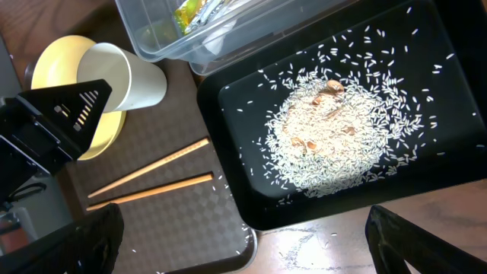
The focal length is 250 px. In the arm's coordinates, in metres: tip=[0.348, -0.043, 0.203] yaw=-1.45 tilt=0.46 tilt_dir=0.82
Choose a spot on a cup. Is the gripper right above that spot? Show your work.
Cup: pixel (134, 77)
Where the gripper would land: (295, 151)
Gap right in the picture ≈ -0.161 m
Gap up in the picture ≈ 0.082 m
Picture right, in the arm's axes = (cos(yaw), sin(yaw)) = (cos(-1.45), sin(-1.45)) = (0.121, -0.993)
Picture up, in the arm's axes = (-sin(yaw), cos(yaw)) = (0.993, 0.121)
Move = gap right × picture right + gap up × picture up = -0.161 × (0.121, -0.993) + 0.082 × (0.993, 0.121) = (0.062, 0.170) m
New position = tip + move = (0.348, -0.043) + (0.062, 0.170) = (0.410, 0.127) m
Distance to move = √(0.062² + 0.170²) = 0.181 m
Lined up (within 0.02 m)? 0.181 ≥ 0.02, so no
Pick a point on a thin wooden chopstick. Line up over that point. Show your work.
Thin wooden chopstick: pixel (202, 143)
Where the gripper would land: (295, 151)
Gap right in the picture ≈ -0.122 m
Gap up in the picture ≈ 0.006 m
Picture right, in the arm's axes = (cos(yaw), sin(yaw)) = (cos(-1.45), sin(-1.45)) = (0.121, -0.993)
Picture up, in the arm's axes = (-sin(yaw), cos(yaw)) = (0.993, 0.121)
Move = gap right × picture right + gap up × picture up = -0.122 × (0.121, -0.993) + 0.006 × (0.993, 0.121) = (-0.009, 0.122) m
New position = tip + move = (0.348, -0.043) + (-0.009, 0.122) = (0.339, 0.079) m
Distance to move = √((-0.009)² + 0.122²) = 0.122 m
Lined up before moving (within 0.02 m)? 0.122 ≥ 0.02, so no
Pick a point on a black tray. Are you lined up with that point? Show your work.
Black tray: pixel (450, 23)
Where the gripper would land: (295, 151)
Gap right in the picture ≈ 0.144 m
Gap up in the picture ≈ 0.132 m
Picture right, in the arm's axes = (cos(yaw), sin(yaw)) = (cos(-1.45), sin(-1.45)) = (0.121, -0.993)
Picture up, in the arm's axes = (-sin(yaw), cos(yaw)) = (0.993, 0.121)
Move = gap right × picture right + gap up × picture up = 0.144 × (0.121, -0.993) + 0.132 × (0.993, 0.121) = (0.148, -0.127) m
New position = tip + move = (0.348, -0.043) + (0.148, -0.127) = (0.496, -0.170) m
Distance to move = √(0.148² + (-0.127)²) = 0.195 m
Lined up (within 0.02 m)? 0.195 ≥ 0.02, so no
